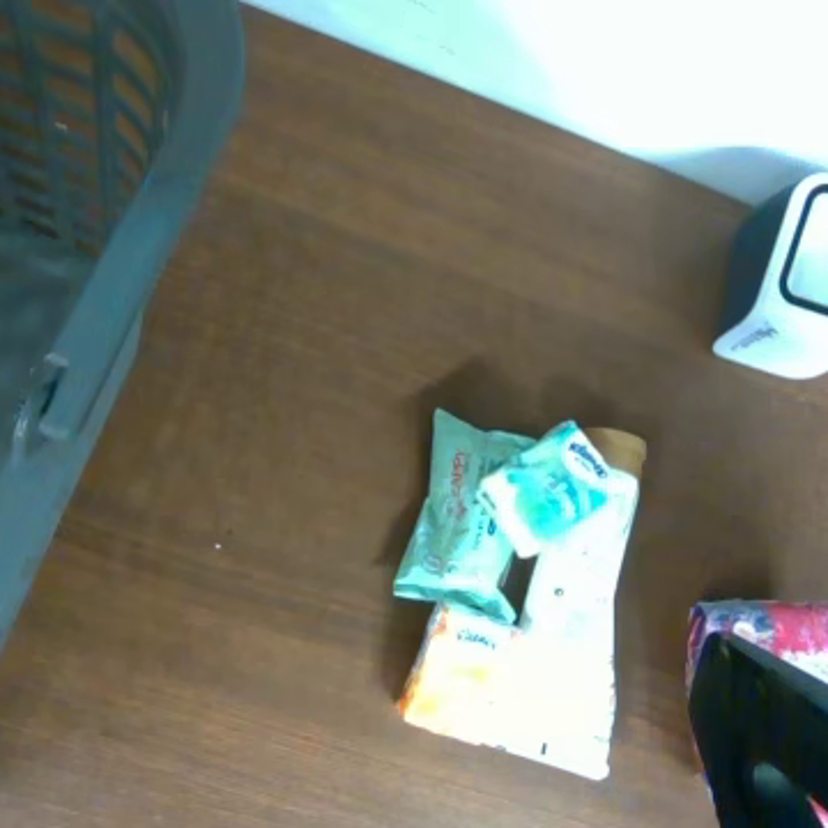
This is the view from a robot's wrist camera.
Distance from the claw tips to the packet at column 456, row 560 is estimated at 37.7 centimetres.
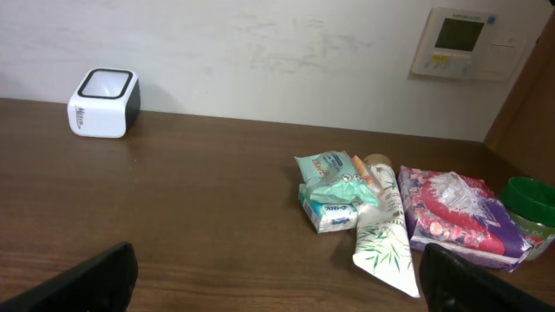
Distance from the claw tips to the packet at column 336, row 185 is estimated at 25.3 centimetres.
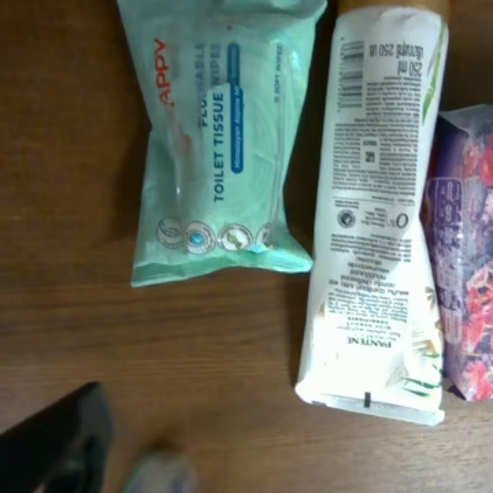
Distance from the claw tips to the packet at column 221, row 52 is estimated at 13.6 centimetres.
